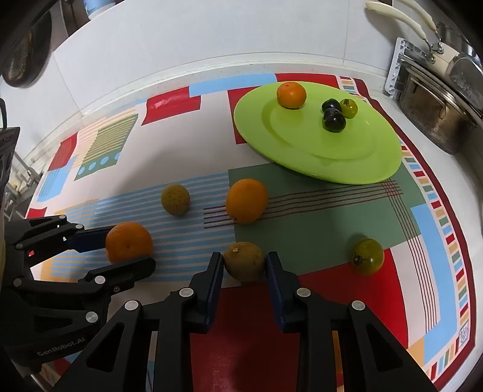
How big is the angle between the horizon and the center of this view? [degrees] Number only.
56
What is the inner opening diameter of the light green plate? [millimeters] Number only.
195
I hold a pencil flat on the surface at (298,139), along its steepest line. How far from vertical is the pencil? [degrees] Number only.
88
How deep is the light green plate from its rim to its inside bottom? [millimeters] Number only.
15
